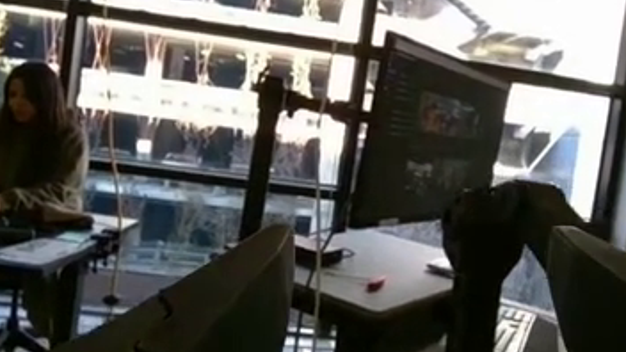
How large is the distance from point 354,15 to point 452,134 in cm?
196.6

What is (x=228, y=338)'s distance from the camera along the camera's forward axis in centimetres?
7.3

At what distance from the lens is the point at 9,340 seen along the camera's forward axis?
8.200 ft

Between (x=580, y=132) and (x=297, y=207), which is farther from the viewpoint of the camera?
(x=580, y=132)

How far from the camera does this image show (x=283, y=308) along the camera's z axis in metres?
0.098

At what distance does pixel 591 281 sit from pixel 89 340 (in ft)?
0.228

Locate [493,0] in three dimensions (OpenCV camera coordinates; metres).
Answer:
(1.061, -1.028, 3.249)

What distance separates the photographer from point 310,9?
3072 mm

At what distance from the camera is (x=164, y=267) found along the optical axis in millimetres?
3209

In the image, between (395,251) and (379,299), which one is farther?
(395,251)

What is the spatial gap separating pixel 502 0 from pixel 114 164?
92.91 inches

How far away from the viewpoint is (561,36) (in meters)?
3.288

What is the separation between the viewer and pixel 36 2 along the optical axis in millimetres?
2999

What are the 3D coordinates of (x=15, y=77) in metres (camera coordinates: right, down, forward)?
(-1.057, -0.355, 2.135)

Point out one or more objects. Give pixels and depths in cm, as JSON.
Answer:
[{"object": "person", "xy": [18, 162], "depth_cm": 216.0}]

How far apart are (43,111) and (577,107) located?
2.864 meters

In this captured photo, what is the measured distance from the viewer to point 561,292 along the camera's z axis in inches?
3.78

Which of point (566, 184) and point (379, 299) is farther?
point (566, 184)
